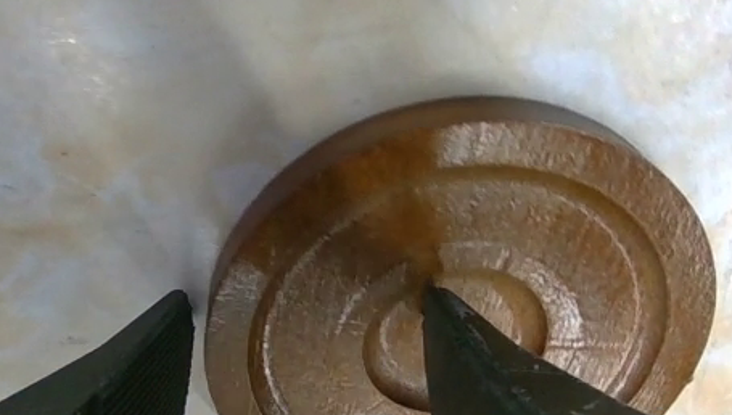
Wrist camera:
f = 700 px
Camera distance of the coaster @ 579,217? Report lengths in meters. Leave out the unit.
0.14
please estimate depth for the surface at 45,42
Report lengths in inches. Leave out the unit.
5
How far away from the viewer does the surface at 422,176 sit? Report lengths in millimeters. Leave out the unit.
133
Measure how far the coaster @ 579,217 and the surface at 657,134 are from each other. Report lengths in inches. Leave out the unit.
1
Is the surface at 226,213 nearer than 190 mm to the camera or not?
yes
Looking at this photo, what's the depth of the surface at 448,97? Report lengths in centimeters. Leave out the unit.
13
